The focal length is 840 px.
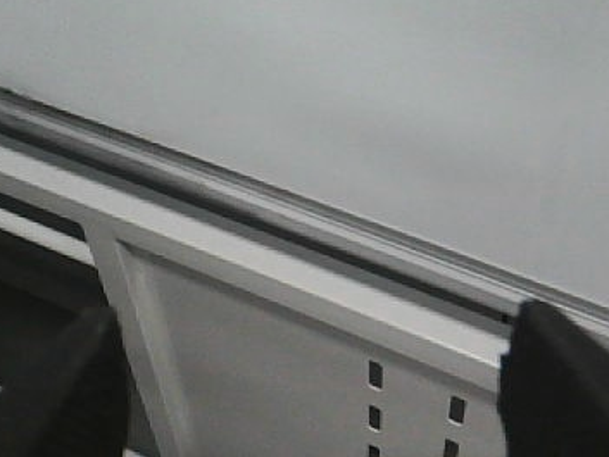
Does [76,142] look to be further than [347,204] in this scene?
Yes

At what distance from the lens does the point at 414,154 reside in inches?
10.55

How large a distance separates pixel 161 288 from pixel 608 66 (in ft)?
0.913

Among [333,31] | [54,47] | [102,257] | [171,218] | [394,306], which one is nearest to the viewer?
[333,31]

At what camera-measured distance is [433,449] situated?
432mm

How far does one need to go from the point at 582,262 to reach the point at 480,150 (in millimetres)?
51

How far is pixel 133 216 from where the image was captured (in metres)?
0.380

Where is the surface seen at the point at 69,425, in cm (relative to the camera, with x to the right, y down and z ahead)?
(-2.5, 2.0, 9.3)

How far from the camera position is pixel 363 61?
0.818 feet

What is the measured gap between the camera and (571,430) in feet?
0.308

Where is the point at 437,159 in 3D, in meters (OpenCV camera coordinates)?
(0.042, -0.022, 0.265)

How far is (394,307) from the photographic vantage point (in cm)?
34.6

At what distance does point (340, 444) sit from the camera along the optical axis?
0.478 meters

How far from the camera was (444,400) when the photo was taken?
1.286 feet

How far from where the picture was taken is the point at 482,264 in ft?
0.960

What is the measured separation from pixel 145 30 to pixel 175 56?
0.51 inches

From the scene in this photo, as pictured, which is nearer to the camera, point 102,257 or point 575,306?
point 575,306

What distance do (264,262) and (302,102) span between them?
0.339 feet

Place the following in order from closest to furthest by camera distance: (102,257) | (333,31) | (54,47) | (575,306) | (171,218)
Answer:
1. (333,31)
2. (575,306)
3. (54,47)
4. (171,218)
5. (102,257)

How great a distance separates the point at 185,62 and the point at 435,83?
0.093 meters

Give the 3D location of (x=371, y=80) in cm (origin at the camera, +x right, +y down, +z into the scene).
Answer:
(2.0, -4.5, 25.3)

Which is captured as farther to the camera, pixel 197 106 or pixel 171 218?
pixel 171 218

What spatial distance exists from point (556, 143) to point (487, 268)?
0.218 ft
